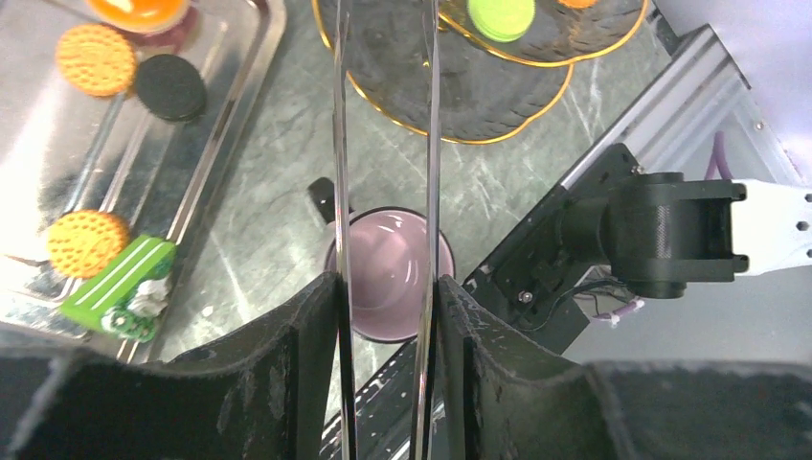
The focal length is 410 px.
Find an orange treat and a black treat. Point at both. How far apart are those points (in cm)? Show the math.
Orange treat: at (156, 21), depth ≈ 28.5 cm
Black treat: at (170, 88), depth ≈ 29.9 cm
Difference in the image plane ≈ 4.2 cm
Depth difference = 29.9 − 28.5 = 1.4 cm
Total distance = √(difference in the image plane² + depth difference²) = √(4.2² + 1.4²) = 4.4 cm
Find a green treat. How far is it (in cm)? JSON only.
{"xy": [508, 23], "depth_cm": 25.5}
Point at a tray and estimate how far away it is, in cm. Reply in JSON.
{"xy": [94, 155], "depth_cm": 29.6}
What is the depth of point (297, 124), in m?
0.337
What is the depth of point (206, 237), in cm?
31.7
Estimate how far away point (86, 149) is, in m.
0.294
